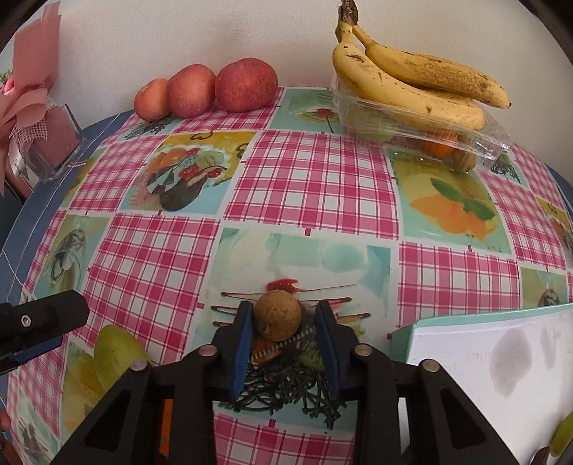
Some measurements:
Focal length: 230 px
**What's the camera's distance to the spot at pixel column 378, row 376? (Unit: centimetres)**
about 5.9 cm

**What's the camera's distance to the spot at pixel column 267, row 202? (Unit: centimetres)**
about 16.2 cm

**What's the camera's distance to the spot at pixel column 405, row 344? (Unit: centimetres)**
about 8.3 cm

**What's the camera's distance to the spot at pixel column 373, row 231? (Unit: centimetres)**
about 14.3 cm

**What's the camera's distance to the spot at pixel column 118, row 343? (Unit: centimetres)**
about 9.0 cm

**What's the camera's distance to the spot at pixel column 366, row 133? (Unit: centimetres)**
about 17.3 cm

